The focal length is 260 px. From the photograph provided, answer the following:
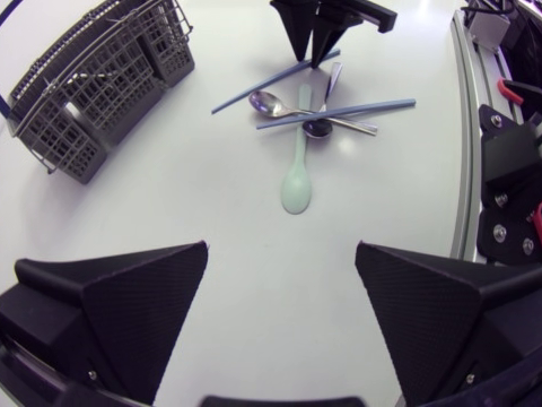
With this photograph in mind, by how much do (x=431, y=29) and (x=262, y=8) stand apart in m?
0.29

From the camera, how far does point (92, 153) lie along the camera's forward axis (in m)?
0.23

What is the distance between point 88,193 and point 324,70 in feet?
1.02

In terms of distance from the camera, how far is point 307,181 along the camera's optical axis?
216 millimetres

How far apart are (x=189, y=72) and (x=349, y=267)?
289 mm

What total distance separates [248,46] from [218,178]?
196 millimetres

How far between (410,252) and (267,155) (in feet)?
0.57

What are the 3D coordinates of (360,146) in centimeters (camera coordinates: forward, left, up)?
(22.5, -8.4, 5.3)

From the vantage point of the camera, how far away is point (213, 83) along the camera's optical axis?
27.4 cm

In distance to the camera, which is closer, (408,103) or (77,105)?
(77,105)

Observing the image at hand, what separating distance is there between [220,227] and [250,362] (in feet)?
0.37

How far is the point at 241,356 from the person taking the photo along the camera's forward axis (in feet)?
0.57

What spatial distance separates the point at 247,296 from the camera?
190 mm

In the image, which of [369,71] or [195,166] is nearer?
[195,166]

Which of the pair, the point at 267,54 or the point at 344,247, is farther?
the point at 267,54

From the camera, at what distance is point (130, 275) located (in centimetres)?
5.7

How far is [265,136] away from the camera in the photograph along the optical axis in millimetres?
239

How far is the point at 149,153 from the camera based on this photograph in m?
0.25

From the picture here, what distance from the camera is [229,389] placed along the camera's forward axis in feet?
0.54

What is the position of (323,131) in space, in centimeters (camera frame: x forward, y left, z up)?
(22.3, -4.8, 6.5)

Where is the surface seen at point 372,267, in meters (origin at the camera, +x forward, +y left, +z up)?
(0.092, -0.039, -0.025)
